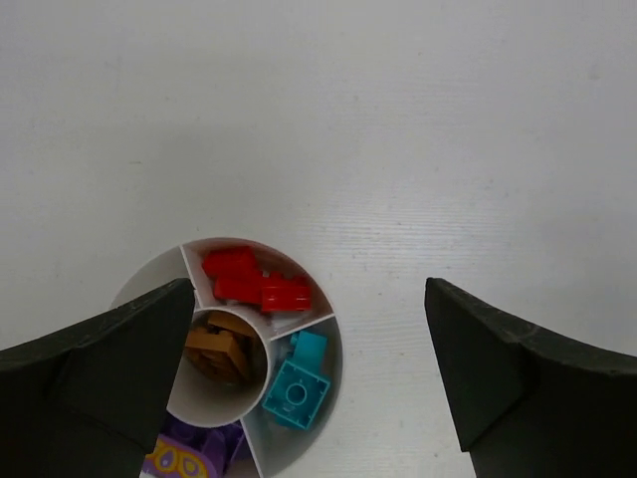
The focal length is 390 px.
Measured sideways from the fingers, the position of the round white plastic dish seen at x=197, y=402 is 6 cm left.
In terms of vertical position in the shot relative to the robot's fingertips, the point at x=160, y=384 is further down.
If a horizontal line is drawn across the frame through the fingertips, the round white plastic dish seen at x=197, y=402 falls below it.
